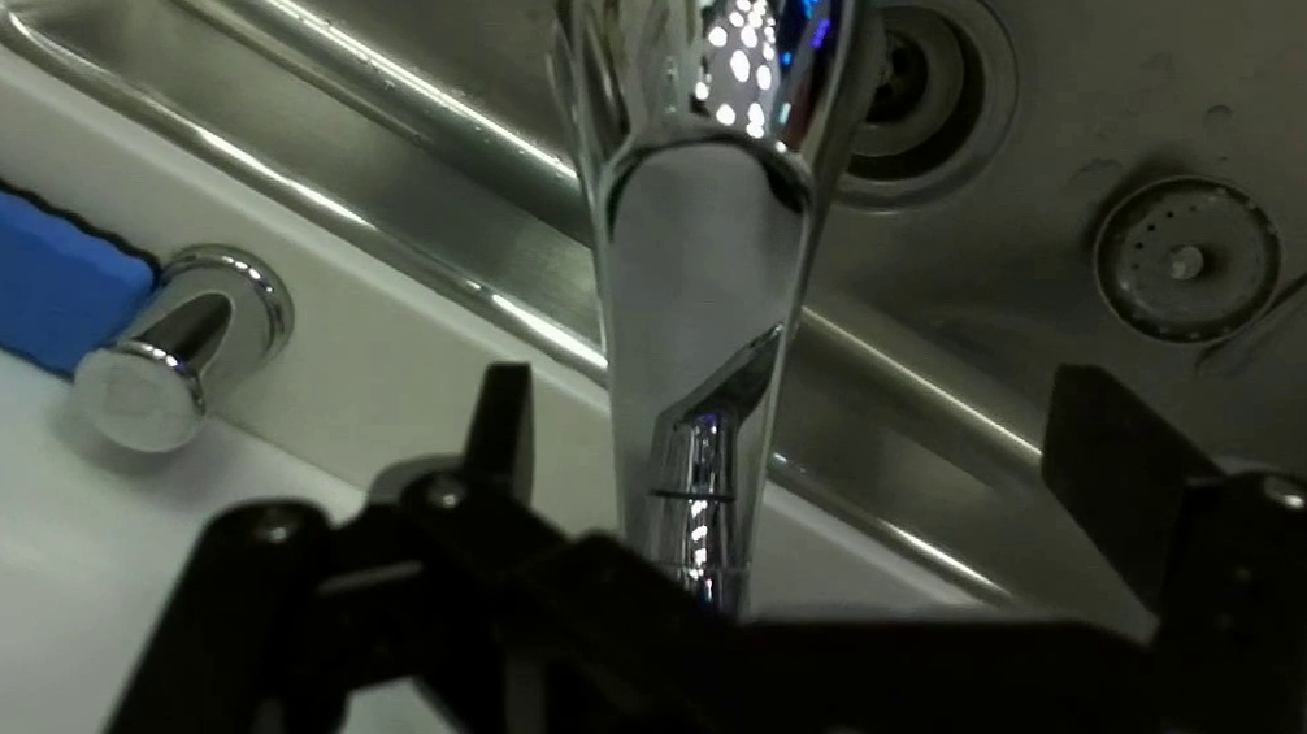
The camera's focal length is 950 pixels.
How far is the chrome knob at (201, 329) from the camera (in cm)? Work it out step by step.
Physical size: about 8.0 cm
Edge pixels: (100, 431), (266, 265)
Size in the image = sqrt((266 - 100)^2 + (431 - 265)^2) = 235 px
Depth = focal length * physical size / size in the image = 950 * 8.0 / 235 = 32.3 cm
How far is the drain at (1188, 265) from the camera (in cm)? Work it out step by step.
Physical size: about 8.0 cm
Edge pixels: (1188, 177), (1188, 342)
Size in the image = 342 - 177 = 165 px
Depth = focal length * physical size / size in the image = 950 * 8.0 / 165 = 46.1 cm
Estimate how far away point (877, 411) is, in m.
0.491
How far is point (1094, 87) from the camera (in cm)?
45.3
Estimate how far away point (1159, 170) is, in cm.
46.8
